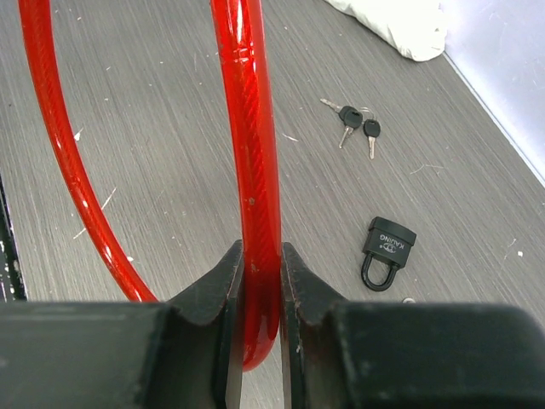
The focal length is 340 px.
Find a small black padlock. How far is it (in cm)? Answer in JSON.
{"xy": [390, 242], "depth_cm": 41.5}
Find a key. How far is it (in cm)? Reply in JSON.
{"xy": [371, 127], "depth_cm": 49.9}
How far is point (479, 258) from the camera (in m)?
0.448
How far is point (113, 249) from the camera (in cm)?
20.8
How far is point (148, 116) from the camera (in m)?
0.473
